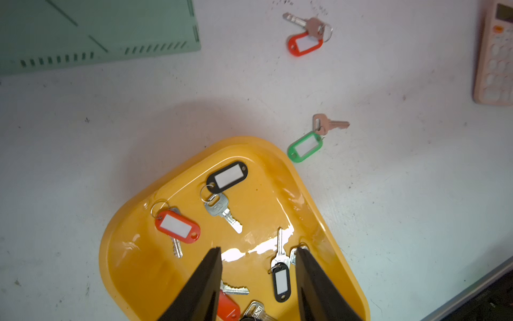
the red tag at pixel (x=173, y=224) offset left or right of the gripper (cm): left: 8.9
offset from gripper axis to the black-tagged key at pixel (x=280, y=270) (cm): right: 2.9, down: 12.5
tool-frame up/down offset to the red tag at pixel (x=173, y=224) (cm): down: 5.7
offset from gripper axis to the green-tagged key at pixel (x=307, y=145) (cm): right: 6.3, up: 0.0
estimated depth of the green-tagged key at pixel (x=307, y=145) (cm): 22.4
